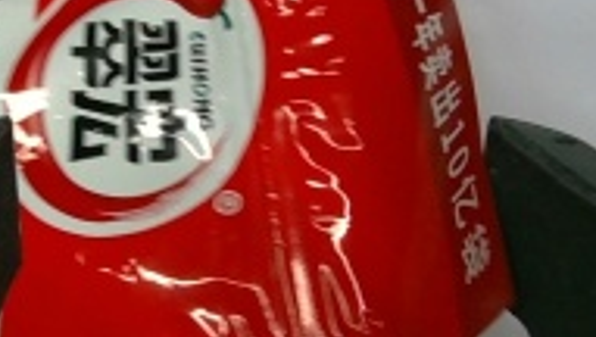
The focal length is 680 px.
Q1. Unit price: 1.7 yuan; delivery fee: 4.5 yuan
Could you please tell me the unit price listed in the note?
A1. The unit price listed is 1.7 yuan.

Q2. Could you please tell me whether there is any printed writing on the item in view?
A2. Yes, there is printed writing on it.

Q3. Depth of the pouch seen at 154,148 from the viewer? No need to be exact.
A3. 145 mm

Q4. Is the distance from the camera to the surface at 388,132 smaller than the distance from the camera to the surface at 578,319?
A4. No

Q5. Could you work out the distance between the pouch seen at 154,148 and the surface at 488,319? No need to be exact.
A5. 73 mm

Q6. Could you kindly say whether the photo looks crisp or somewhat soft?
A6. The photo looks somewhat soft and slightly blurry.

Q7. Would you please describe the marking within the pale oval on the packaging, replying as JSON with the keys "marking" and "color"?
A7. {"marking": "large Chinese characters", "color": "black"}

